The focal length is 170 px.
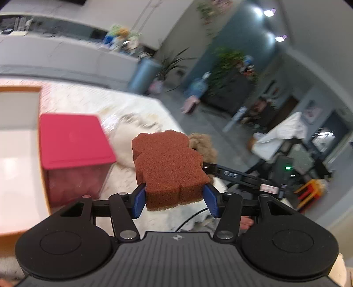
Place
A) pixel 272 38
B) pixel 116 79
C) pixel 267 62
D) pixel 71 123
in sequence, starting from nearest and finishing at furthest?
pixel 71 123 → pixel 116 79 → pixel 272 38 → pixel 267 62

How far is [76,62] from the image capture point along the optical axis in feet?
4.17

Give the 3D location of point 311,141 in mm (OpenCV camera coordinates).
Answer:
(3075, -128, 2824)

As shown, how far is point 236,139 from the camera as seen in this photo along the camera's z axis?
267.2 centimetres

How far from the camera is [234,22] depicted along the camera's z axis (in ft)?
6.78

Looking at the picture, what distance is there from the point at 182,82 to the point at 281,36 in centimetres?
266.4

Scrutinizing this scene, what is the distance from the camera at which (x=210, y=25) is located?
6.503ft

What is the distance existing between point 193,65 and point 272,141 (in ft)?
6.20

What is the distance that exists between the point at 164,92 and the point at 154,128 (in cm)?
202.3

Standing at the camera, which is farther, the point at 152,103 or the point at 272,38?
the point at 272,38

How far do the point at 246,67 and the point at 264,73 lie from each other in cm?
100.6

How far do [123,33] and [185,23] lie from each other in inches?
34.93

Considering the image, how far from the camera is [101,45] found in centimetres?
142.4

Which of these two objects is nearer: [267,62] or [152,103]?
[152,103]

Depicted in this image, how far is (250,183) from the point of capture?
259 mm

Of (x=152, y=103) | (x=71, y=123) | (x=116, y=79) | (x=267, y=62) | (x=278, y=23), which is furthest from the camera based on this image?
(x=267, y=62)

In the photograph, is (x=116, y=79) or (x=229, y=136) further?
(x=229, y=136)

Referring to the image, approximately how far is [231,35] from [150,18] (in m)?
1.51

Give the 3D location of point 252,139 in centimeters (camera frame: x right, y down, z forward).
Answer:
(137.6, -14.7, 279.3)

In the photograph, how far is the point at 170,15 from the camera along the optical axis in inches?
63.49

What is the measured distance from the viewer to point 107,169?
0.750 ft

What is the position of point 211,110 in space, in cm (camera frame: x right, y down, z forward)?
(65.8, -71.9, 310.3)

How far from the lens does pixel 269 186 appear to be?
264 millimetres
